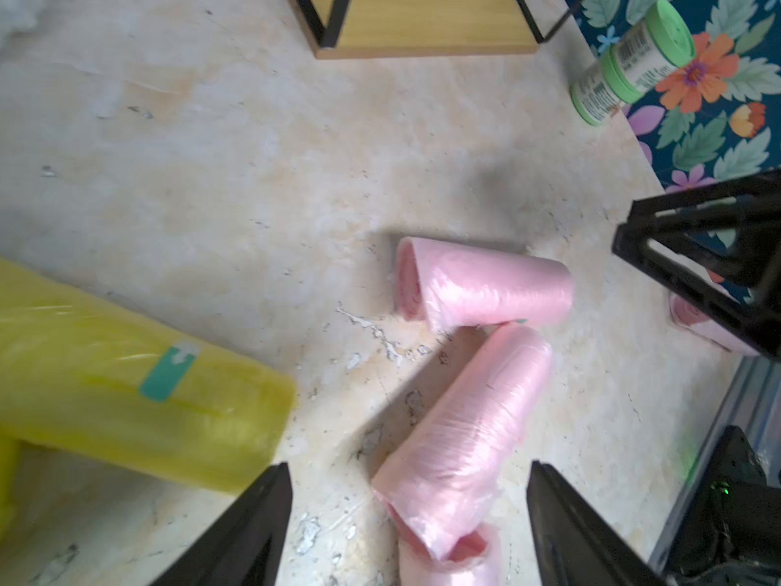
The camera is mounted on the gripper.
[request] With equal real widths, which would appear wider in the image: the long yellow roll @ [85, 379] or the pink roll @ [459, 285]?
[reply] the long yellow roll
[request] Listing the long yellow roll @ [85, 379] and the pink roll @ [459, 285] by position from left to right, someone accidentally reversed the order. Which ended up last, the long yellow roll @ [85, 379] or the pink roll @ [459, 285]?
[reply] the long yellow roll
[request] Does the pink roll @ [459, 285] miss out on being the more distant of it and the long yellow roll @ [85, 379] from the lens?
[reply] no
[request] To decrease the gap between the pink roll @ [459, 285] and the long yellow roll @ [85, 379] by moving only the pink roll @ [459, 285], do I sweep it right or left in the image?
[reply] left
